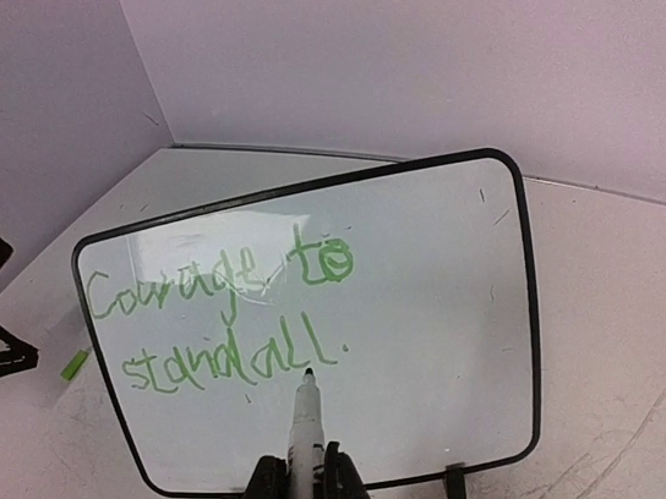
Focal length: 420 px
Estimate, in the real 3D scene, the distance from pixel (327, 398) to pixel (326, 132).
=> I get 534 mm.
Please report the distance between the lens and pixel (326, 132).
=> Pixel (326, 132) sits about 699 mm away.
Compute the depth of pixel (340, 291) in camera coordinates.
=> Close to 239 mm.
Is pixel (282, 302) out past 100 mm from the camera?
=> yes
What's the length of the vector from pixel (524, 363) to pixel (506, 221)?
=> Approximately 90 mm.
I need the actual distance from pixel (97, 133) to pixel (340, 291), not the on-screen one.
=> I'd say 732 mm.
